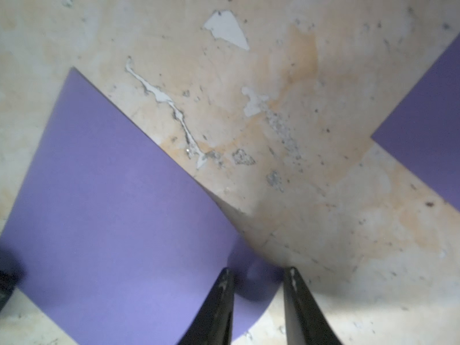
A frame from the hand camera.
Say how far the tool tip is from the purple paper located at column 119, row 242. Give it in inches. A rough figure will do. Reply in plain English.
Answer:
From the fingertips, the distance to the purple paper located at column 119, row 242 comes to 3 inches.
